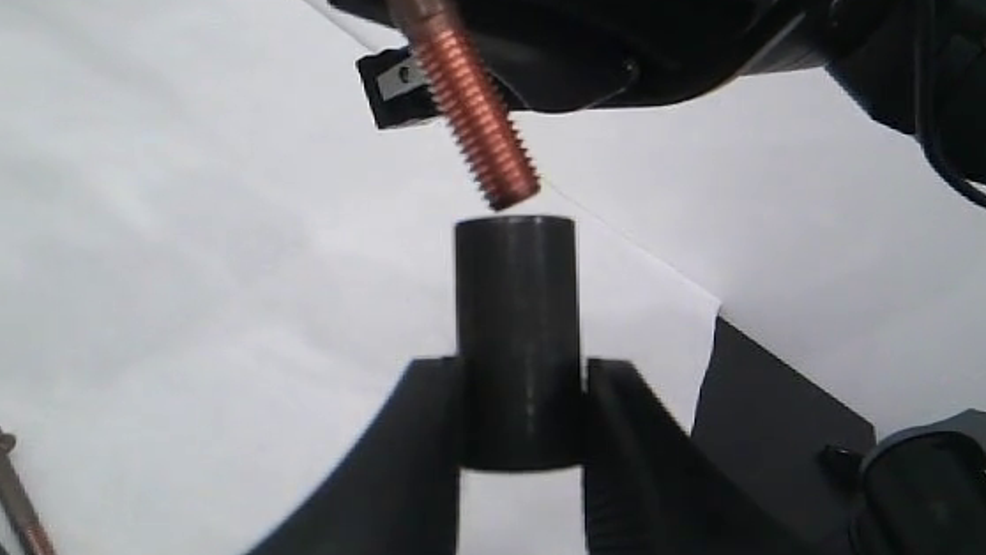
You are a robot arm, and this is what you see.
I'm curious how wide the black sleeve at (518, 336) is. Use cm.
1.7 cm.
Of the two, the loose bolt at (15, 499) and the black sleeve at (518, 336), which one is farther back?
The loose bolt.
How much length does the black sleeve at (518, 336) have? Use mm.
34 mm.
